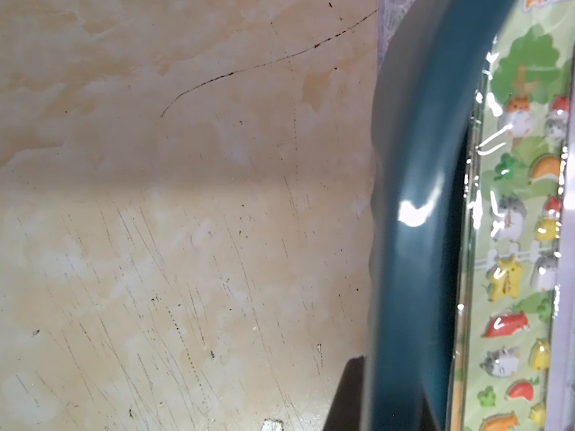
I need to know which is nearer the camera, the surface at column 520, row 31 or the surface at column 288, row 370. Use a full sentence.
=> Depth-wise, of the surface at column 520, row 31 and the surface at column 288, row 370, the nearer is the surface at column 520, row 31.
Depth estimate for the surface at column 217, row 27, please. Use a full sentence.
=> From the lens, the surface at column 217, row 27 is about 20.3 centimeters away.
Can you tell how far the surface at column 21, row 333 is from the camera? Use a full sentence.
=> From the lens, the surface at column 21, row 333 is about 20.6 centimeters away.
